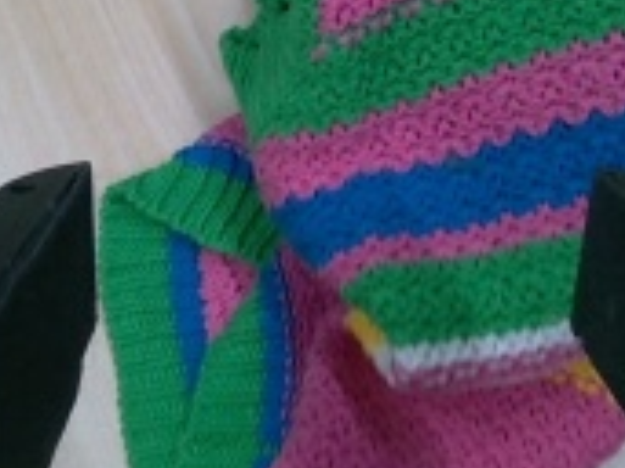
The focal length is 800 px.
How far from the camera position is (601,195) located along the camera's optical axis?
0.095 metres

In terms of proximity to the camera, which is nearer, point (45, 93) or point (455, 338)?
point (455, 338)

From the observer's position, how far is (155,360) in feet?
0.591

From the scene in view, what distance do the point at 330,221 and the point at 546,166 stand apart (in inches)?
1.56

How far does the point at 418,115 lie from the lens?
148mm

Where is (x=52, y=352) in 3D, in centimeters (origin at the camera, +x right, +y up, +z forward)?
(-2.7, -1.2, 8.2)

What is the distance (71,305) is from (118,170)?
0.370 feet

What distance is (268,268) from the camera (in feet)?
0.569

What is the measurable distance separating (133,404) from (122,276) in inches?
1.13

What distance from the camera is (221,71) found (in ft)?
0.662

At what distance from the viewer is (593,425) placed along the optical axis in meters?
0.166

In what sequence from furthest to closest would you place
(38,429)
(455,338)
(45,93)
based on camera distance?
(45,93), (455,338), (38,429)

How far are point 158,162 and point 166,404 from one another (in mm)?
58

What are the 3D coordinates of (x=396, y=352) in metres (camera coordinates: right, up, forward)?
(0.014, -0.020, 0.137)

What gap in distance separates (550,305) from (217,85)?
0.334 feet

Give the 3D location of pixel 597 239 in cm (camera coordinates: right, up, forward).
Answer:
(3.3, 0.0, 9.6)

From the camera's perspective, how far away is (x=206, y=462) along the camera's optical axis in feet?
0.560

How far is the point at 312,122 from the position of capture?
0.147 meters

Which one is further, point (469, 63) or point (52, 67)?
point (52, 67)

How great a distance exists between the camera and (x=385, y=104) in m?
0.146

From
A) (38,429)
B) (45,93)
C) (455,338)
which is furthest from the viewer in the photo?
(45,93)

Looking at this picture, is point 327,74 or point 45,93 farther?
point 45,93

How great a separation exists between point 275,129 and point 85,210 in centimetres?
6.6
